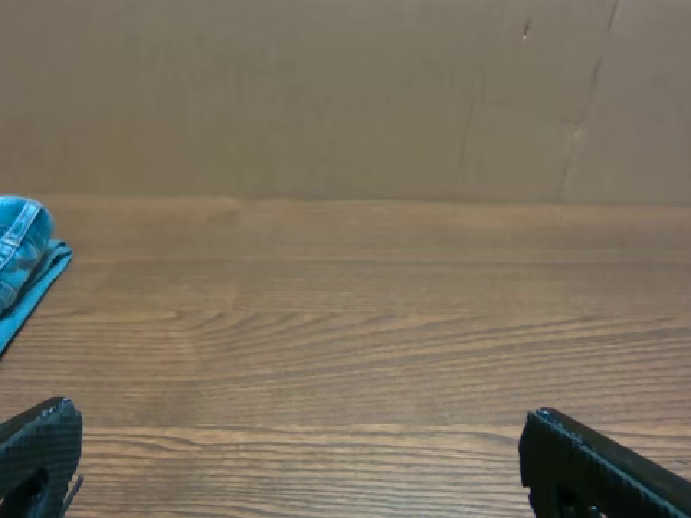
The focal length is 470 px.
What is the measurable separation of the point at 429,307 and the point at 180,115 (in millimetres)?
371

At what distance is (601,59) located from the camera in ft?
1.92

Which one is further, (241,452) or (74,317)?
(74,317)

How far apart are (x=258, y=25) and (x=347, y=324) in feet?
1.16

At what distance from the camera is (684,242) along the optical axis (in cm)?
58.5

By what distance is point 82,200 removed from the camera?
56.3 cm

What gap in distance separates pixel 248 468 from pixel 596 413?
0.24m

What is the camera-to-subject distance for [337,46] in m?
0.54

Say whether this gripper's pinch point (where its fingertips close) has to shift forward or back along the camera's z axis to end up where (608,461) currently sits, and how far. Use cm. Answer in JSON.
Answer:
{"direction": "back", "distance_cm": 2.1}

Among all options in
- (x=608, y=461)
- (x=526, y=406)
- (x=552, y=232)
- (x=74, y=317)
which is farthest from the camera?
(x=552, y=232)

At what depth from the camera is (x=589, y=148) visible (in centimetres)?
63.8

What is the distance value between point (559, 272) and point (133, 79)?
1.698 feet

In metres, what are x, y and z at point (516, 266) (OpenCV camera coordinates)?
(0.176, 0.008, 0.502)

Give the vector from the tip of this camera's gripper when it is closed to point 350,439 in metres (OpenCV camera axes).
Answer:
(0.012, 0.079, 0.199)

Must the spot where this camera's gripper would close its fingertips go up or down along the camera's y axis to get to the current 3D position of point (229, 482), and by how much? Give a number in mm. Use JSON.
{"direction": "down", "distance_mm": 93}

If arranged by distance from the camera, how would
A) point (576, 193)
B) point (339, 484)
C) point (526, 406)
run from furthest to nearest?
point (576, 193) > point (526, 406) > point (339, 484)

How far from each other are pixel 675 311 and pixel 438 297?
0.22m

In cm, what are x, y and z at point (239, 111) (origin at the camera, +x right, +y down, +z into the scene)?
(-12.9, -17.9, 55.8)

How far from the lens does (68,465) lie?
0.285 ft

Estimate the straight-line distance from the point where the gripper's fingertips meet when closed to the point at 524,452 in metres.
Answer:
0.05

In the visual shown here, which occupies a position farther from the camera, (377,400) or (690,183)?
(690,183)

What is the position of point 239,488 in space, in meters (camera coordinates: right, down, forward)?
(-0.060, 0.129, 0.257)

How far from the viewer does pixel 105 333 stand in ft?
1.17

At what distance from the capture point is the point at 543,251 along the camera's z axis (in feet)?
1.77

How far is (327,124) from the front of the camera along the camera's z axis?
1.901ft

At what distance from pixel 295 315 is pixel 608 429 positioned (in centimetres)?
23.8

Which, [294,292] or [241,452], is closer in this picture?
[241,452]
